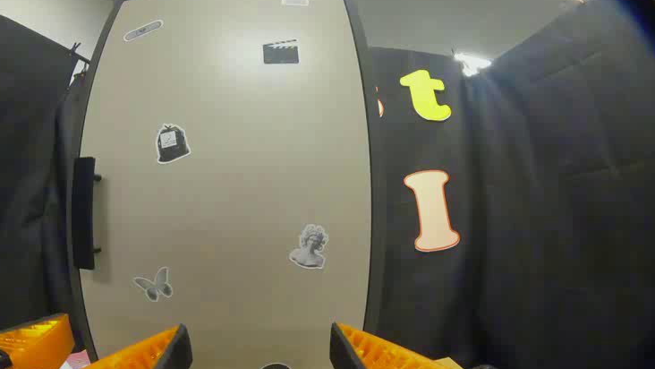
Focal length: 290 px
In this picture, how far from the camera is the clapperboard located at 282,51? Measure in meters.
0.326 m.

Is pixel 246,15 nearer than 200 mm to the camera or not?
No.

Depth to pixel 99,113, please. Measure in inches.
11.0 in.

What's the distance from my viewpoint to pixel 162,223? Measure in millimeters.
281 mm.

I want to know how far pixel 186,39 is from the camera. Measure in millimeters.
317 mm.

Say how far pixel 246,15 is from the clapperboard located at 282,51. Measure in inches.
3.8 in.

